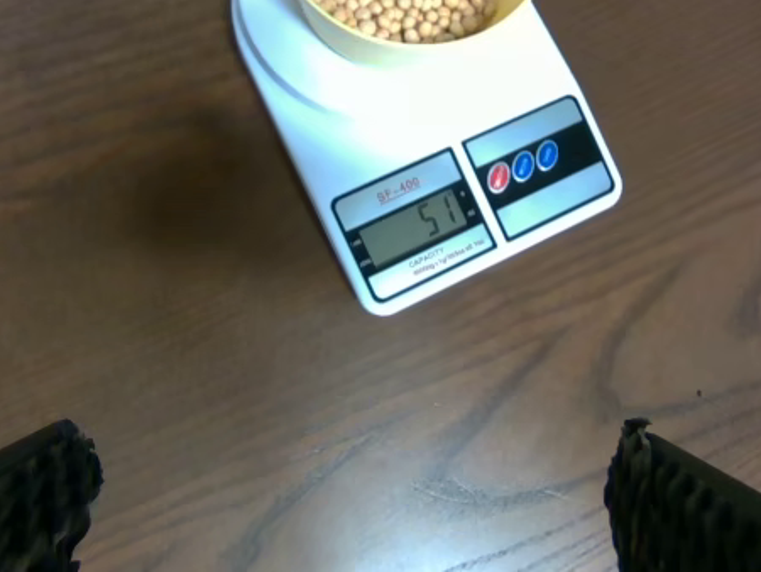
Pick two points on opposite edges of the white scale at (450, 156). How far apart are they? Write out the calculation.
Real span ≈ 15.1 cm
Opposite edges: (289, 151), (546, 29)
Span in pixels = √((546 − 289)² + (151 − 29)²) = 284 px
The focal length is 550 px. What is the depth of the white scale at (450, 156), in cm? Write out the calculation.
Distance = focal length × real span ÷ span in pixels = 550 × 15.1 ÷ 284 = 29.2 cm
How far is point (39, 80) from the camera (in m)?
0.286
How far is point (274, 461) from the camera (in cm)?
26.3
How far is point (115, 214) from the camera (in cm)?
27.7
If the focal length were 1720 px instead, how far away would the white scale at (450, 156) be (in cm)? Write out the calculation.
Distance = focal length × real span ÷ span in pixels = 1720 × 15.1 ÷ 284 = 91.5 cm
